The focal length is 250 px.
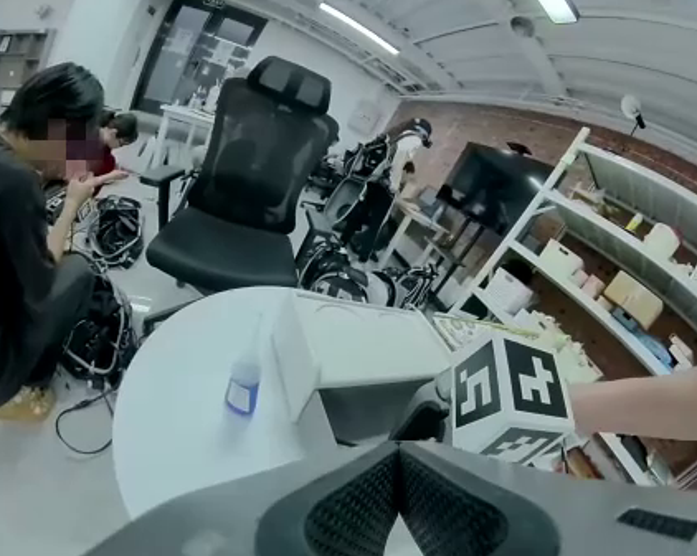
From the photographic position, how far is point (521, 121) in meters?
2.220

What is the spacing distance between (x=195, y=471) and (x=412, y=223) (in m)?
3.430

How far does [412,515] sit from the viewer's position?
0.231 feet

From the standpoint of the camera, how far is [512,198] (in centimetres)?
173.6

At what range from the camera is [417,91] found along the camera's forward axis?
4.084m

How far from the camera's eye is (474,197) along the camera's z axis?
82.30 inches

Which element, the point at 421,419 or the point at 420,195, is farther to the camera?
the point at 420,195

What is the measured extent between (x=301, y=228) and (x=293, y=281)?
78.27 inches

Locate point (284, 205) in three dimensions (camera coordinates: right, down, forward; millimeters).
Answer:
(-282, -323, 1111)

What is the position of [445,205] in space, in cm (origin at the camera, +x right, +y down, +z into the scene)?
(96.3, -77.1, 242.4)

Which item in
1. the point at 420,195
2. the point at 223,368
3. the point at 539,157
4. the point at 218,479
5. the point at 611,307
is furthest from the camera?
the point at 420,195

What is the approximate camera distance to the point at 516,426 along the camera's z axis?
0.100 metres

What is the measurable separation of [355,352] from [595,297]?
1487 mm

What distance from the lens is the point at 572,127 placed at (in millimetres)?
1694

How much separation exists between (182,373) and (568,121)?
321.6 centimetres

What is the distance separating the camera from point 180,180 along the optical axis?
1711 millimetres

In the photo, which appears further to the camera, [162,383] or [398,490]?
[162,383]

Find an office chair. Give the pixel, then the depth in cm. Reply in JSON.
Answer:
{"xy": [248, 174], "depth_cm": 101.4}
